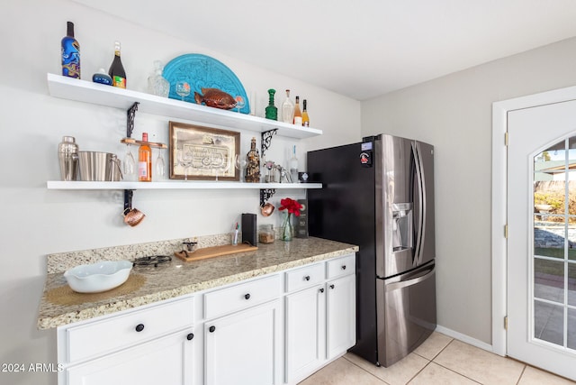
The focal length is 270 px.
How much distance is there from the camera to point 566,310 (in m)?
1.92

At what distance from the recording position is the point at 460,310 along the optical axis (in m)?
2.43

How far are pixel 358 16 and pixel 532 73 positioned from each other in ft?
4.88

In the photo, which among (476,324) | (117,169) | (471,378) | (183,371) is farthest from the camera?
(476,324)

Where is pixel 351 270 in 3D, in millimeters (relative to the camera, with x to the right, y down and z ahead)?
(505, 623, 2133)

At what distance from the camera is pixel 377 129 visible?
303cm

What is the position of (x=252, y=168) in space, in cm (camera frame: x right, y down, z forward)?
(-28, -19, 214)

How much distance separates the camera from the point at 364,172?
2105 millimetres

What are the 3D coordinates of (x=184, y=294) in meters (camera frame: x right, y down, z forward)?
(-0.50, 0.48, 1.28)

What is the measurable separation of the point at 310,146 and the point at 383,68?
944 millimetres

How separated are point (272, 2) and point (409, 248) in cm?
201

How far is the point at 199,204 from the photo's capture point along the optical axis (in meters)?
1.98

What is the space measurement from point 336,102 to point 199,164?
1.72 metres

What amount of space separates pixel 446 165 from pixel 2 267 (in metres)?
3.20

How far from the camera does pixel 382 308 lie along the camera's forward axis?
2.03 meters

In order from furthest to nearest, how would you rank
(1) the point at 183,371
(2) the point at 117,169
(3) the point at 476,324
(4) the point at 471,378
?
(3) the point at 476,324
(4) the point at 471,378
(2) the point at 117,169
(1) the point at 183,371

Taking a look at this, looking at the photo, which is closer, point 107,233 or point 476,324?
point 107,233

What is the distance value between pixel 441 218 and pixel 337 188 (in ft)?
3.56

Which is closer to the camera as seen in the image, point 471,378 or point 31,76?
point 31,76

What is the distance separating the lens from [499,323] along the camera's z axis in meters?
2.19

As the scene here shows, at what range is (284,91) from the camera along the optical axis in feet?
8.17

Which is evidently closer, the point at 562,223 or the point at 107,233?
the point at 107,233

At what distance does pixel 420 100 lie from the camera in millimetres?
2662
